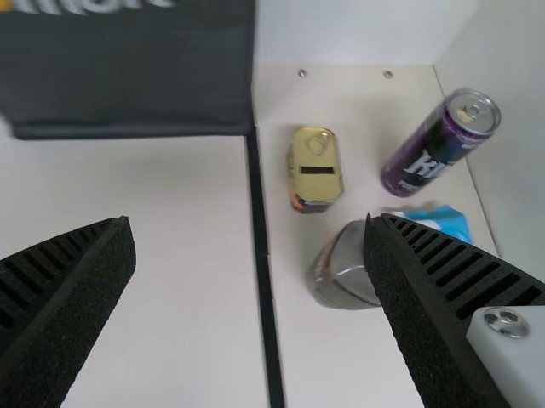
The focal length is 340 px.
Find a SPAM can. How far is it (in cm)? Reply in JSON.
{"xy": [315, 180], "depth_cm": 39.2}
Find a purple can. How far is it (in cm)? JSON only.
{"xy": [466, 118], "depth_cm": 32.0}
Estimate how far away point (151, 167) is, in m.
0.420
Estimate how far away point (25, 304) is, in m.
0.072
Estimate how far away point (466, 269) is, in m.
0.084
